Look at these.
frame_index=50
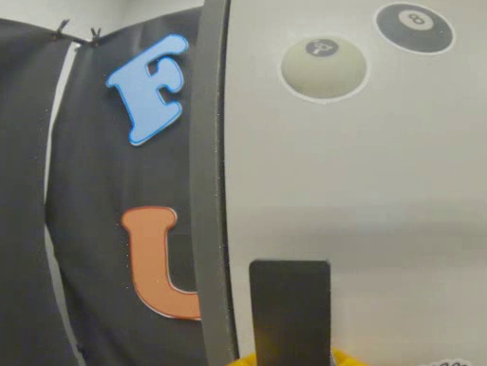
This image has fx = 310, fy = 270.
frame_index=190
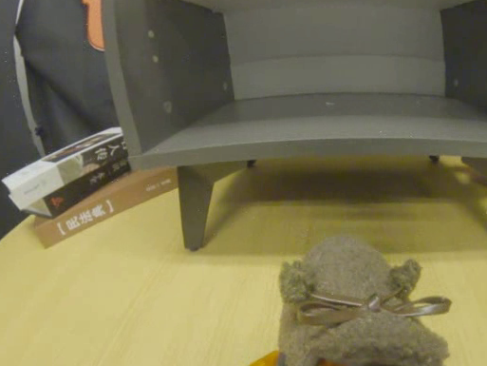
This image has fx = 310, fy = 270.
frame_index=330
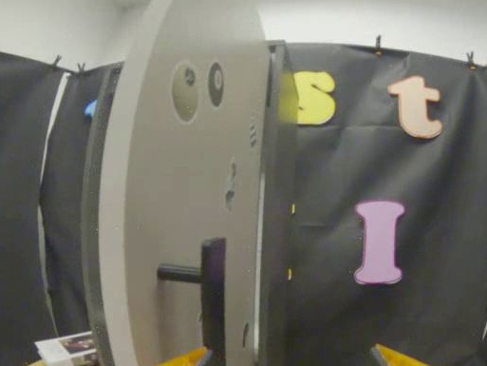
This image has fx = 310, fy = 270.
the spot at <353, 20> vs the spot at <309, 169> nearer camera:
the spot at <309, 169>
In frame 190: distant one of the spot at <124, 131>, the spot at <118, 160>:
the spot at <118, 160>
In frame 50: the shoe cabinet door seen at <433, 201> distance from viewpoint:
123 millimetres
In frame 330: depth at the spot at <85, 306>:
1054 millimetres
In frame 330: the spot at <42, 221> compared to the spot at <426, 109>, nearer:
the spot at <426, 109>
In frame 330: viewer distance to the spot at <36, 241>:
1086 millimetres
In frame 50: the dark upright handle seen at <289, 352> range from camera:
101 millimetres
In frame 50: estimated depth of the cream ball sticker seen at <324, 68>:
154 millimetres
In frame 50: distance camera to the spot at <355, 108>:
144 millimetres
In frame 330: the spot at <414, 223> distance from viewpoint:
837 millimetres
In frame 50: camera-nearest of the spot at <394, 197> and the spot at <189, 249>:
the spot at <394, 197>
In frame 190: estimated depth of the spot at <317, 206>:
375 millimetres
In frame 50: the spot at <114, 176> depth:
760 millimetres
